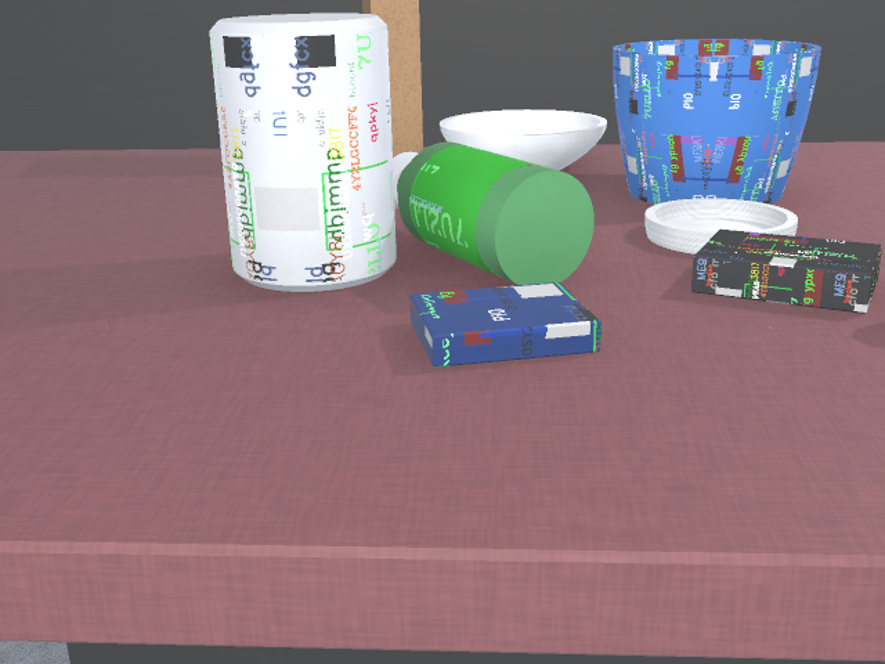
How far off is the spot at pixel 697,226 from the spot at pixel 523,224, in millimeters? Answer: 138
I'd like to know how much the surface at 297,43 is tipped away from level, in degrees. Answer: 90
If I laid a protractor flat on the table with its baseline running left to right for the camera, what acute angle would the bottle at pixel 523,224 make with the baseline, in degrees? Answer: 60
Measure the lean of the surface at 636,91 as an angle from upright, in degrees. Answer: 6
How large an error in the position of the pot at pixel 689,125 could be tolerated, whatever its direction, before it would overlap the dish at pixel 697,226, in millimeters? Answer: 17
